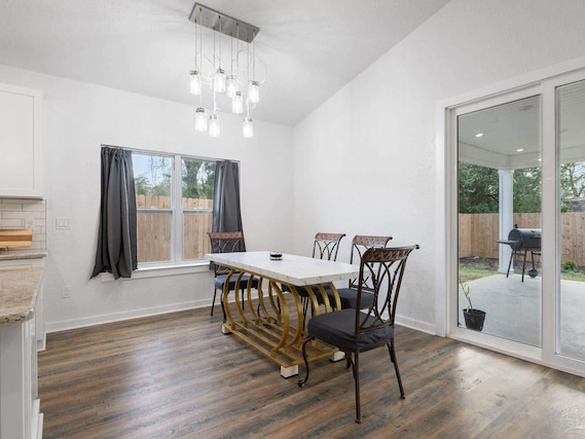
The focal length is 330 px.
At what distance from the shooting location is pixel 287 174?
203 inches

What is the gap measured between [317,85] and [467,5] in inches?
69.5

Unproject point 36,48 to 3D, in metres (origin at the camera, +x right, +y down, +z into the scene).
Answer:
(-2.32, -1.54, 2.95)

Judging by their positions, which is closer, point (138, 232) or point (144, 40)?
point (144, 40)

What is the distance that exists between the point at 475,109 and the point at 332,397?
280 centimetres

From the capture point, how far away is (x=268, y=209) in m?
4.96

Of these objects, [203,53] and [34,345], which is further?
[203,53]

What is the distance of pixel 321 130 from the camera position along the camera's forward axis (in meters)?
4.69

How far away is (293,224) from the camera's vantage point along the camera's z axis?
523 centimetres

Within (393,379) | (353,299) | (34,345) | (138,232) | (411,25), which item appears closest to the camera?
(34,345)

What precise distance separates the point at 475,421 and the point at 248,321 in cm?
215

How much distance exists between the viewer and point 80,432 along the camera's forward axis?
1811 mm

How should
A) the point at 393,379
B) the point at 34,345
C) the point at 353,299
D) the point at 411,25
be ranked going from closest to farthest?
1. the point at 34,345
2. the point at 393,379
3. the point at 353,299
4. the point at 411,25

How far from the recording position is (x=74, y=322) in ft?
11.4

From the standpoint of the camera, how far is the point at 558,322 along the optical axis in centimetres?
257

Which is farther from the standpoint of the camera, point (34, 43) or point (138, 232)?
point (138, 232)

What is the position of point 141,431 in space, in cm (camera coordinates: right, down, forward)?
(-84, 118, 182)

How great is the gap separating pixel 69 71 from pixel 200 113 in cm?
176

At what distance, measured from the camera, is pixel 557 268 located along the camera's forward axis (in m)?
2.57

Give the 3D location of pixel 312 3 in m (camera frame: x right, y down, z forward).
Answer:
(0.17, -1.90, 2.89)

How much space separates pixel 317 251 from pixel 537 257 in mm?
2611

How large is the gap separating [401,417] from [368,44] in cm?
344

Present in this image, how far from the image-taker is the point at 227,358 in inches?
108
